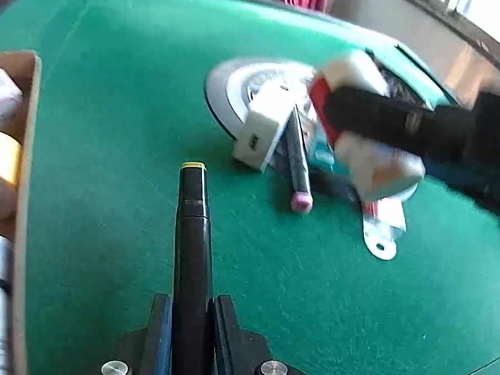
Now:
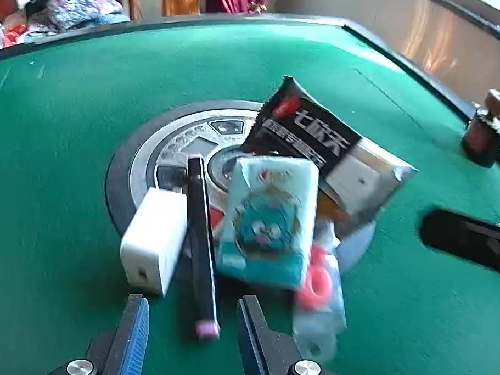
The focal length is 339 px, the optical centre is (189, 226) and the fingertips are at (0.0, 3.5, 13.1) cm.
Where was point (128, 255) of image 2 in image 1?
[250, 120]
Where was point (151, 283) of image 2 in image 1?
[258, 153]
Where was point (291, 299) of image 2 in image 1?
[362, 206]
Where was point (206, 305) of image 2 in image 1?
[301, 181]
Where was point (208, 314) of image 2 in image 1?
[303, 188]
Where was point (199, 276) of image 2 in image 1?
[295, 159]
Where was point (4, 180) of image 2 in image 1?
[102, 66]
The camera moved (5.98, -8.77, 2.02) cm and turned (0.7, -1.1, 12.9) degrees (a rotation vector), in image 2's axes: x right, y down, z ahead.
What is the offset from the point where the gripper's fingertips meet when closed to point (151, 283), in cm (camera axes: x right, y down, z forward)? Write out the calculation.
Same point in image 1: (258, 153)
Lens distortion: small
With the camera's turn undone = (258, 153) rotated by (-0.7, 1.1, -12.9) degrees = (247, 143)
Parallax in y = 143 - 283 = -140 px
Pixels from centre = 143 - 226 = -83 px
Depth = (focal length · move down - pixels from centre · move ahead) / parallax = (339 · (-8.77) - (-83) · 2.02) / (-140) = (-2973.03 - (-167.66)) / (-140) = -2805.37 / (-140) = 20.0 cm
Right of the camera = (x - centre x) · depth / focal length = (151 - 189) · 20.0 / 339 = -2.2 cm
Down from the camera = (y - centre y) · depth / focal length = (283 - 226) · 20.0 / 339 = 3.4 cm
Offset = (right, down, depth) - fingertips = (-2.2, 3.4, 20.0) - (0.0, 3.5, 13.1) = (-2.2, -0.1, 6.9) cm
Would closing now pinch that exact spot? no
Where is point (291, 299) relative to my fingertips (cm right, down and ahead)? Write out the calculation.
Same point in image 1: (362, 206)
Lens distortion: too large to triangulate
Estimated depth ≈ 20.5 cm
Right of the camera ≈ 6.5 cm
Down from the camera ≈ 4.7 cm
Offset = (right, down, depth) - fingertips = (6.5, 4.7, 20.5) - (0.0, 3.5, 13.1) = (6.5, 1.2, 7.4) cm
Would closing now pinch that exact spot? no
